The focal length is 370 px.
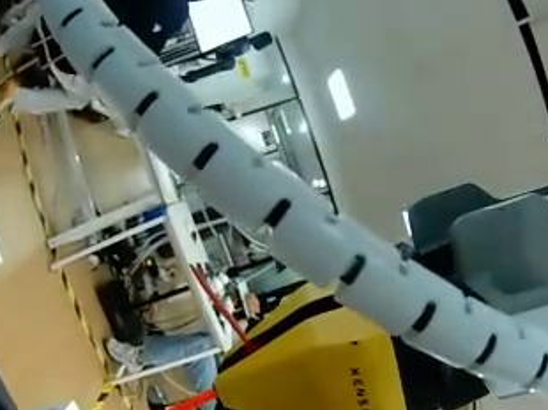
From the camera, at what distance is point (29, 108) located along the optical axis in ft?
5.115

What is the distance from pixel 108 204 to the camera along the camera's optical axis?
9.546 ft

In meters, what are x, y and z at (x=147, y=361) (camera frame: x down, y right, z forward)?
(0.877, -0.738, 1.920)

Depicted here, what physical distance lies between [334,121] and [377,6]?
233.6 cm

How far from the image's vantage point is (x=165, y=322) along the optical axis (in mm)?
3081

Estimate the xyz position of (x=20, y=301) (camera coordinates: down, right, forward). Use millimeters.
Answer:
(378, -1129, 1333)

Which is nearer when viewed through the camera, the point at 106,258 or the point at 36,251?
the point at 36,251

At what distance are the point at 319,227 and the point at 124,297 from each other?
255.2 cm

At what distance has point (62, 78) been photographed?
4.588ft

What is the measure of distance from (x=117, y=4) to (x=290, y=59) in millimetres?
4173

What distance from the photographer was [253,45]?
324.5 cm

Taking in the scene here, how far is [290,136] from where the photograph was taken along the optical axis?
5215mm

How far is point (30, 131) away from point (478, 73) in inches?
108.01

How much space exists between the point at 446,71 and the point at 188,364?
8.512 feet

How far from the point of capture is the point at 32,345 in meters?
1.295

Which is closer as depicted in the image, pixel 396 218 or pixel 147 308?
pixel 147 308

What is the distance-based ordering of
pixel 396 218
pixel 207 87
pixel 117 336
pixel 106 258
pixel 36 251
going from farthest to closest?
pixel 207 87 > pixel 396 218 > pixel 106 258 > pixel 117 336 > pixel 36 251

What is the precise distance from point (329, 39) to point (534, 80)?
3.167m

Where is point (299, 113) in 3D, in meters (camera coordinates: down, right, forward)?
(-1.302, 0.356, 5.199)

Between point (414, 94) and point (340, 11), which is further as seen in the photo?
point (340, 11)

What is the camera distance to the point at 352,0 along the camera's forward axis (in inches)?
130.47

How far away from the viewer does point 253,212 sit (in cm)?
6.8

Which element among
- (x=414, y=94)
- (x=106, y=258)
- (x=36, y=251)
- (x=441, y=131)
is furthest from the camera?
(x=414, y=94)
